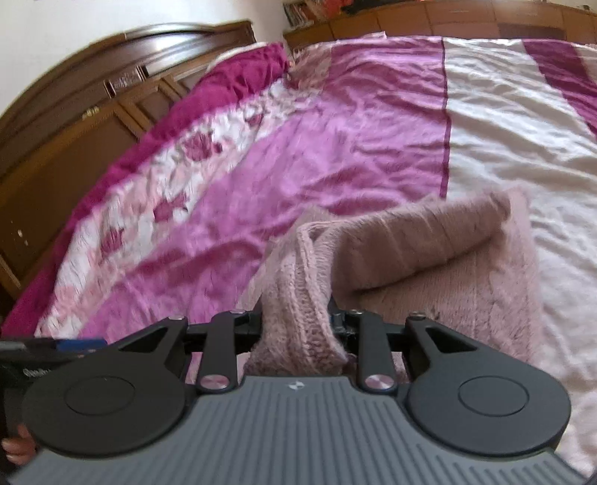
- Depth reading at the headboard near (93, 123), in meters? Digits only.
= 0.790
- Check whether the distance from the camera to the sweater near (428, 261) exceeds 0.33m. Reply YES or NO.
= NO
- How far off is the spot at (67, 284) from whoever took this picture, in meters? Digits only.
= 0.403
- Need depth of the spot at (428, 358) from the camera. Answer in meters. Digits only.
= 0.063
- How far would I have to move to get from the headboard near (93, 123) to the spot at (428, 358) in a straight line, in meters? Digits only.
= 1.181
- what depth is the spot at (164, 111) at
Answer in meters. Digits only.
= 1.024
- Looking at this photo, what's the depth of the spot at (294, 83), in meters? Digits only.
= 1.040
